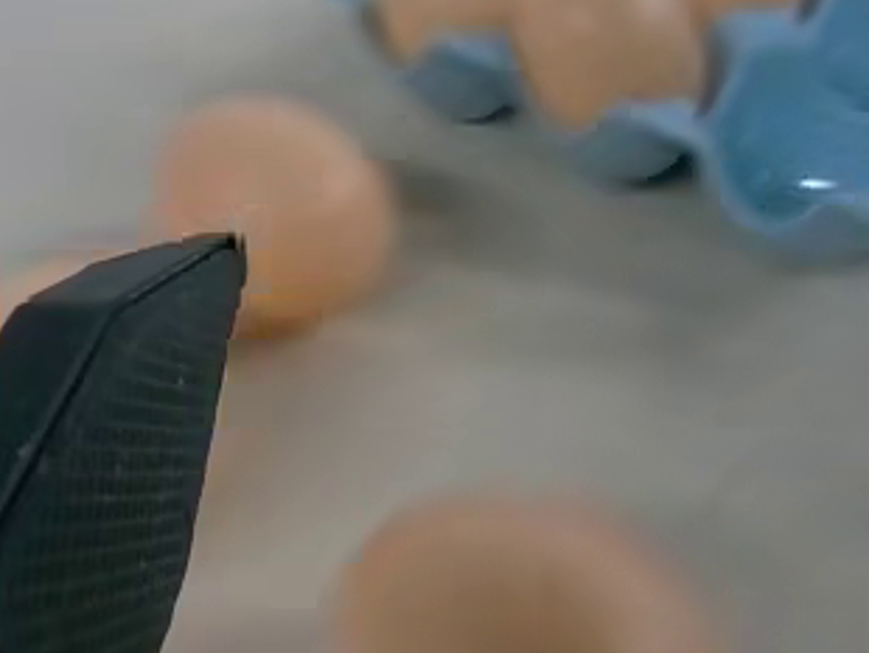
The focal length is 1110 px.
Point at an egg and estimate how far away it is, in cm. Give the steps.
Location: (264, 169)
Endpoints: (186, 120), (357, 302)
Span in pixels = sqrt((357 - 186)^2 + (302 - 120)^2) = 250 px
Real span ≈ 4.5 cm
Distance from the camera = focal length * real span / span in pixels = 1110 * 4.5 / 250 = 20.0 cm
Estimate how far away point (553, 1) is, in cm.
23.7
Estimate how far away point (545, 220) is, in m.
0.237
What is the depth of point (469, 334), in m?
0.203
